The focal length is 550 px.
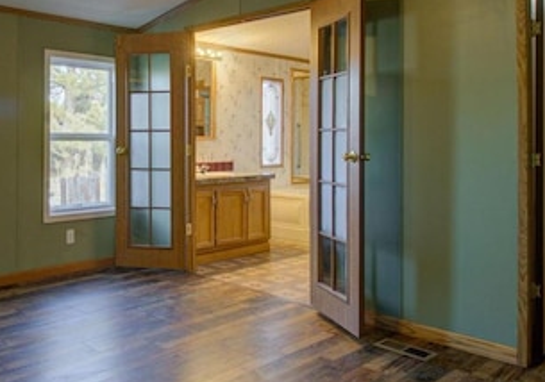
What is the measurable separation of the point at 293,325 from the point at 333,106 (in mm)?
1469

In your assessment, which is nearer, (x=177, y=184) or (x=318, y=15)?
(x=318, y=15)

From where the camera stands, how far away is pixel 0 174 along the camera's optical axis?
4.20 metres

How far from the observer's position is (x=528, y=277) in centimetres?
330

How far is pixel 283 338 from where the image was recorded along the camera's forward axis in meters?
3.47

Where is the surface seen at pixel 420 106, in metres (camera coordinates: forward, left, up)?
(3.60, -0.88, 0.53)

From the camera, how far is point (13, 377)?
2.66 metres

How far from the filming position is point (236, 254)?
18.8 feet

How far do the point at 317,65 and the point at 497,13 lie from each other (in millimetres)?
1128

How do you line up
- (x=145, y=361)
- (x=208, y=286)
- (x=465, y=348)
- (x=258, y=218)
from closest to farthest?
(x=145, y=361), (x=465, y=348), (x=208, y=286), (x=258, y=218)

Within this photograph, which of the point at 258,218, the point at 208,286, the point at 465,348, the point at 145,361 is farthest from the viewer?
the point at 258,218

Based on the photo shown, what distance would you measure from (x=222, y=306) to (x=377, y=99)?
1.81 m

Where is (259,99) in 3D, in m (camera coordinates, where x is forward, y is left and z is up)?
(6.92, 0.18, 1.16)

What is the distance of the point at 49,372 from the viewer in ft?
9.01

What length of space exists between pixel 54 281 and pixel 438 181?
10.1 ft

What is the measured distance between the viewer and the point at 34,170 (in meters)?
4.45

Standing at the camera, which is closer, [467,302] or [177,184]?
[467,302]

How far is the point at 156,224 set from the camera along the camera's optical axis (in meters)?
5.04

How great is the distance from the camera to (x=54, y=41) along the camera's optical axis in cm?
452

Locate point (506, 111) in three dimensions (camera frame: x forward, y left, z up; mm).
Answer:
(3298, -1250, 449)

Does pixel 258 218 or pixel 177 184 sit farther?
pixel 258 218

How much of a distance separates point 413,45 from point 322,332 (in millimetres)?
1879

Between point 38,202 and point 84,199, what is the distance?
0.58 m
